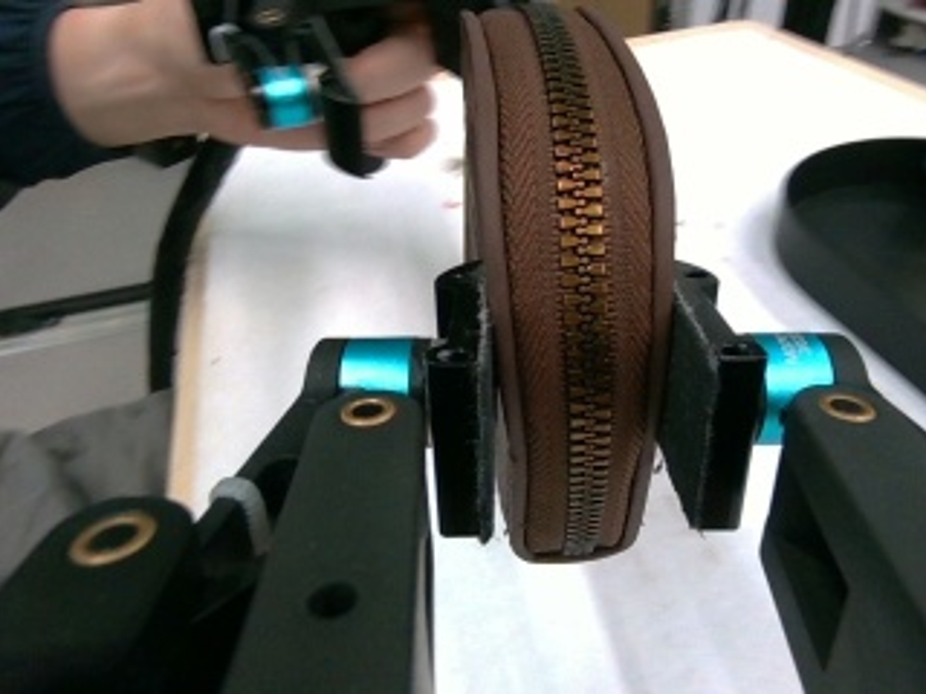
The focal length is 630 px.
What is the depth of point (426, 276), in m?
0.332
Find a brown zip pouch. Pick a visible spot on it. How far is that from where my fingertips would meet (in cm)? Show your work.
Where the fingertips would meet: at (570, 382), depth ~ 11.2 cm
Brown zip pouch: at (568, 195), depth ~ 8.7 cm
Forward = object depth - fingertip depth = 8.7 - 11.2 = -2.5 cm
Right of the fingertips ~ -0.2 cm
Down from the fingertips ~ -2.8 cm
Distance = sqrt(forward**2 + right**2 + down**2) = sqrt((-2.5)**2 + (-0.2)**2 + (-2.8)**2) = 3.8 cm
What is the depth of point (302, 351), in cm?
29.3
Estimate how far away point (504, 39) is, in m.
0.100
